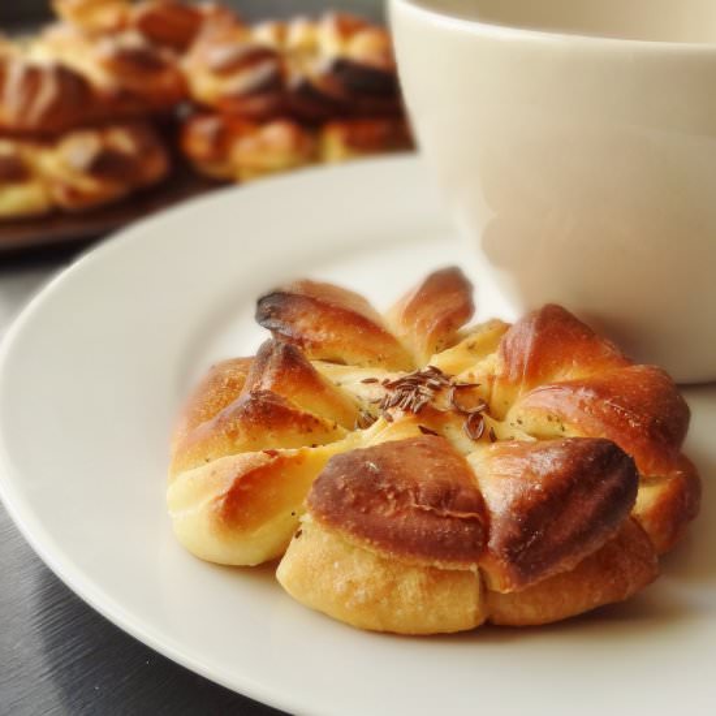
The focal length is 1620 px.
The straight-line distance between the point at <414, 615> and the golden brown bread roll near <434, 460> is 1.2 inches.
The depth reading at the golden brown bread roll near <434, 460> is 11.9 inches.
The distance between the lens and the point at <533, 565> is 11.3 inches.
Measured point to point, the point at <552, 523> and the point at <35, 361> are 6.0 inches apart.
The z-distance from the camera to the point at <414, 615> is 11.4 inches.
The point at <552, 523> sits 11.4 inches from the camera.
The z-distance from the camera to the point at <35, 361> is 15.3 inches.
